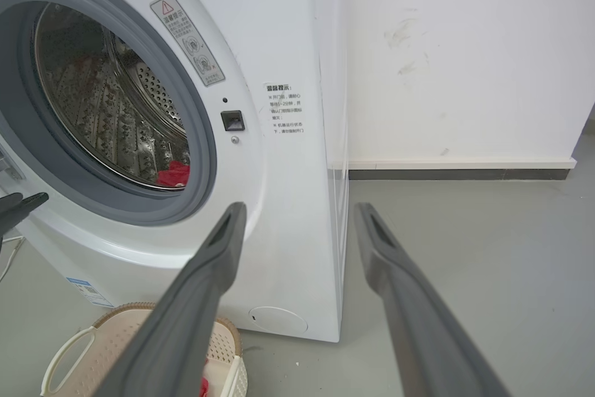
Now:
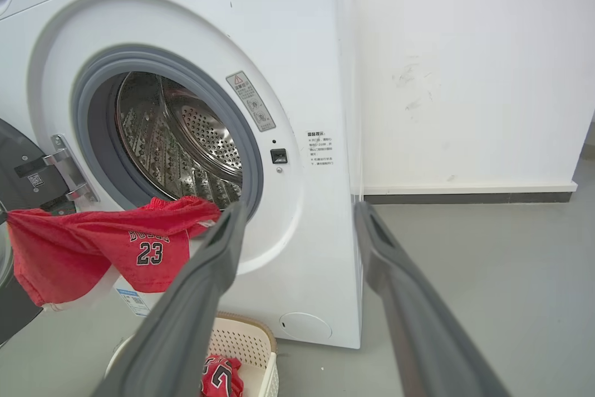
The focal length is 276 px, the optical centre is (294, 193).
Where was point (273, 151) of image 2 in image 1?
[224, 114]
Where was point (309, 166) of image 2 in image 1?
[271, 135]
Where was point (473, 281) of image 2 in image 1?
[463, 265]
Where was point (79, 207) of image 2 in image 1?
[1, 186]
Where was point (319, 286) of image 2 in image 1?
[291, 279]
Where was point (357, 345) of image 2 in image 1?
[336, 339]
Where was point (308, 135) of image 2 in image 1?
[268, 89]
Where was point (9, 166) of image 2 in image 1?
out of view
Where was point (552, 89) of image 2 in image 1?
[561, 53]
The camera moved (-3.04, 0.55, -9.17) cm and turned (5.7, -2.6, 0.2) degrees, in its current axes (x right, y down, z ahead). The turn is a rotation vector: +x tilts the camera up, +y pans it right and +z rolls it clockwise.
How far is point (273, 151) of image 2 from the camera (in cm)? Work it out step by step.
In image 1: (224, 114)
Lens distortion: small
With the camera's turn undone = (224, 114) rotated by (-5.7, 2.6, -0.2) degrees = (238, 144)
Parallax in x = 238 - 273 = -35 px
Pixels from centre = 238 - 294 = -56 px
Depth = (focal length * move right - pixels from centre * move ahead) / parallax = (276 * (-3.04) - (-56) * (-9.17)) / (-35) = (-839.04 - 513.52) / (-35) = -1352.56 / (-35) = 38.6 cm
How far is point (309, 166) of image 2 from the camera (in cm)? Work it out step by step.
In image 1: (271, 135)
Lens distortion: small
With the camera's turn undone = (271, 135) rotated by (-5.7, 2.6, -0.2) degrees = (284, 163)
Parallax in x = 284 - 309 = -25 px
Pixels from centre = 284 - 294 = -10 px
Depth = (focal length * move right - pixels from centre * move ahead) / parallax = (276 * (-3.04) - (-10) * (-9.17)) / (-25) = (-839.04 - 91.7) / (-25) = -930.74 / (-25) = 37.2 cm
